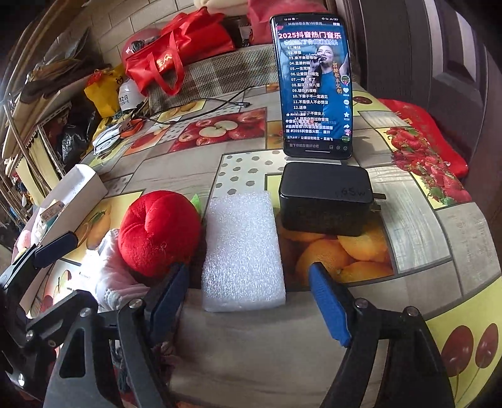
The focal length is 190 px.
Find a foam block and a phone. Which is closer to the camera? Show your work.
Foam block: pixel (243, 276), depth ≈ 10.8 cm
Phone: pixel (316, 135), depth ≈ 17.4 cm
Depths: 10.8 < 17.4
Answer: foam block
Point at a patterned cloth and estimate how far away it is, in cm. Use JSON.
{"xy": [246, 67], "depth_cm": 47.2}
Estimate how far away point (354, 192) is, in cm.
11.3
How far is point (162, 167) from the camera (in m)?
0.26
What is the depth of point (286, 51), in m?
0.14
